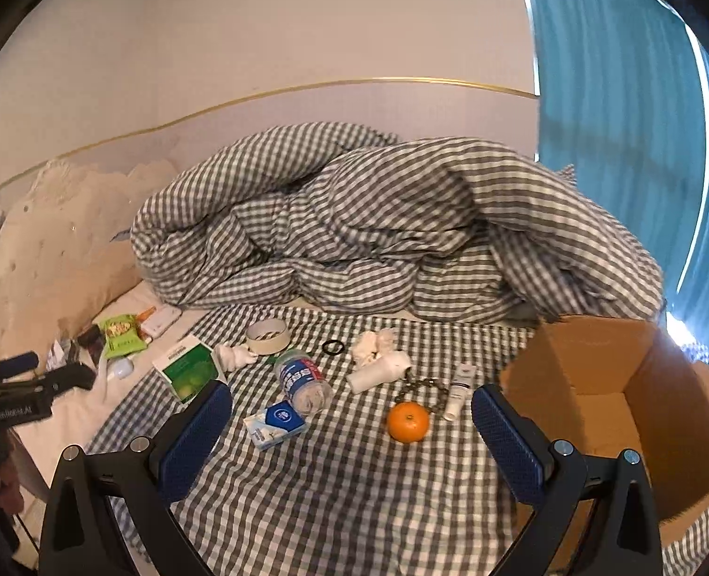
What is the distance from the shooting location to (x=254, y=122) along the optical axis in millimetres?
1261

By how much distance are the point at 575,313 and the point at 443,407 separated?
255 millimetres

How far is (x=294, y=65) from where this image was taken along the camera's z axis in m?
1.076

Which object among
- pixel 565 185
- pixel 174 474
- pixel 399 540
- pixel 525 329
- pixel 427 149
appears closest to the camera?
pixel 174 474

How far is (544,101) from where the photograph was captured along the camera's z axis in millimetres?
953

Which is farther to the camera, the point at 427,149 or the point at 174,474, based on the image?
the point at 427,149

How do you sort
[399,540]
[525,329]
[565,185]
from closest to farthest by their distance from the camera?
[399,540], [565,185], [525,329]

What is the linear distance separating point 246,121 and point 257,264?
1.050m

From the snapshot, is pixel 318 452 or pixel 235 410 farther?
pixel 235 410

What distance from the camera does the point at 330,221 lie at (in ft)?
1.771

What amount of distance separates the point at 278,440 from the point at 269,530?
5.10 inches

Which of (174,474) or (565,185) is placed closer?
(174,474)

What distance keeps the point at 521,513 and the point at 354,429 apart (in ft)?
0.832

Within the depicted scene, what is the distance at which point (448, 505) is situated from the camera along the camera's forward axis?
0.257 metres

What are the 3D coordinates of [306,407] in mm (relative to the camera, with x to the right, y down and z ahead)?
(-67, 166, 377)

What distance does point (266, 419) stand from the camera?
1.161 feet

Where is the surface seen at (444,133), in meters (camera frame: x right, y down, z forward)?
(0.405, -0.703, 1.138)

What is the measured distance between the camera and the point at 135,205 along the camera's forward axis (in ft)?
3.830

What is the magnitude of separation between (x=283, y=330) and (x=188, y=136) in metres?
1.509

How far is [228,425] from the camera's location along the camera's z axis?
369mm

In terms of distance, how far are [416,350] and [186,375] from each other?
1.254 ft

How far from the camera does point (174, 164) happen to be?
1444 millimetres

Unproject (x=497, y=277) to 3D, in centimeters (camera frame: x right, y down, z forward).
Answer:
(25.7, -2.0, 47.9)
